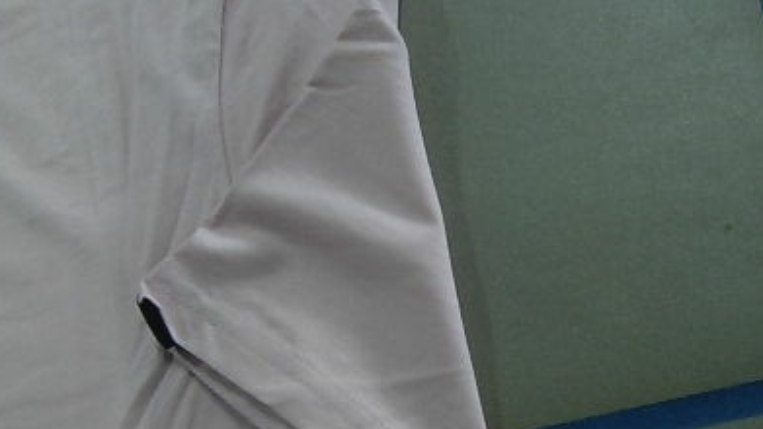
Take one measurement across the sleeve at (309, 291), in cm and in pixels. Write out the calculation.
Physical size: about 10.0 cm
Edge pixels: (150, 323), (449, 264)
Apparent size = sqrt((449 - 150)^2 + (323 - 264)^2) = 305 px
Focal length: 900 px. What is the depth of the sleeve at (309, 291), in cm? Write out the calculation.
Depth = focal length * physical size / apparent size = 900 * 10.0 / 305 = 29.5 cm
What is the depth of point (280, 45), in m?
0.325
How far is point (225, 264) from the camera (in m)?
0.302
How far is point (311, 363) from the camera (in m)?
0.288
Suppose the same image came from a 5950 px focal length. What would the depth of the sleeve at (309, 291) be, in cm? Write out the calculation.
Depth = focal length * physical size / apparent size = 5950 * 10.0 / 305 = 195.1 cm
